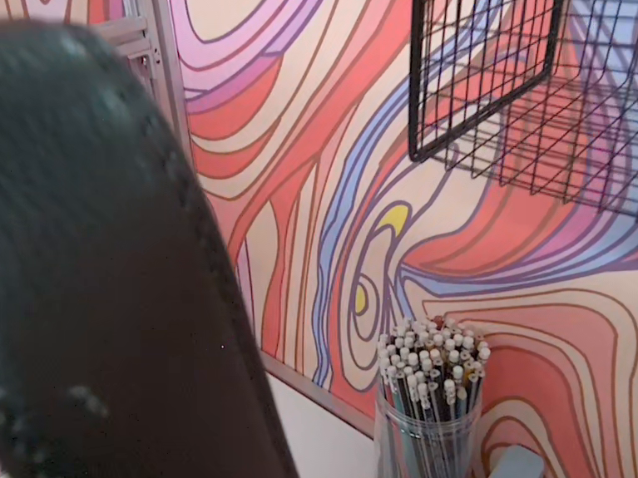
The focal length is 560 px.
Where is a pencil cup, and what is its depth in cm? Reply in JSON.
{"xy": [425, 450], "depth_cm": 45.4}
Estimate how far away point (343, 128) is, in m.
0.524
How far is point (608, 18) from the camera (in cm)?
34.5
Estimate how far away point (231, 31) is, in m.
0.568
